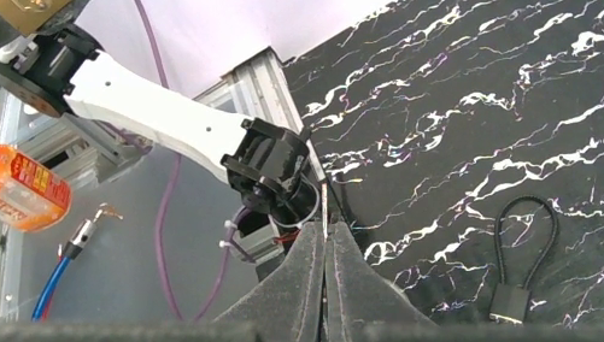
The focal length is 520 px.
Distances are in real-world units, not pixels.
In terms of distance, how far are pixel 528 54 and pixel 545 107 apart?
88 mm

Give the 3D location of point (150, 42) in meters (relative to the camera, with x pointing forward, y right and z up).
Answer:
(0.790, -0.225, 0.192)

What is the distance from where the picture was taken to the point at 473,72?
0.654m

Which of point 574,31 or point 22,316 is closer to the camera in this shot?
point 574,31

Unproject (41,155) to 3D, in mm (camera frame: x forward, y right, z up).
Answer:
(973, -471, 28)

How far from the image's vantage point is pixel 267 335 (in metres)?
0.073

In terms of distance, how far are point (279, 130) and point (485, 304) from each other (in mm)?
270

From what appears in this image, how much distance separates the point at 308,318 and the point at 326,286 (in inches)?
0.66

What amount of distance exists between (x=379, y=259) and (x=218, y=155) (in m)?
0.207

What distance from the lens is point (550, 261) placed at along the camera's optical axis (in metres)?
0.490

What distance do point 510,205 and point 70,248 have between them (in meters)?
0.617

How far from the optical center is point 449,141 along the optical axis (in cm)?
61.5

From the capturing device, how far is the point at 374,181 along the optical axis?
633 mm

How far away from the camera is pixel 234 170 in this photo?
1.744 feet

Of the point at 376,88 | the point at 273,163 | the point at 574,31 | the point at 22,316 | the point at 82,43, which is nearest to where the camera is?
the point at 273,163

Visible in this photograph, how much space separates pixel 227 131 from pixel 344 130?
0.662 feet

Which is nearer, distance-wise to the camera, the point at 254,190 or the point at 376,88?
the point at 254,190

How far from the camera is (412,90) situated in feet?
2.239

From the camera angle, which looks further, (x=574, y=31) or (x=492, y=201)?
(x=574, y=31)

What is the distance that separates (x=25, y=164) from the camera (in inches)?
31.67

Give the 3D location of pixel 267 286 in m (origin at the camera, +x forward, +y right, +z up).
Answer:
(0.096, -0.006, -0.021)

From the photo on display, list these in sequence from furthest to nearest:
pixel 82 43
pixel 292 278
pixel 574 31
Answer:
1. pixel 574 31
2. pixel 82 43
3. pixel 292 278

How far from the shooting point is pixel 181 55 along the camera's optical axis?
0.829m
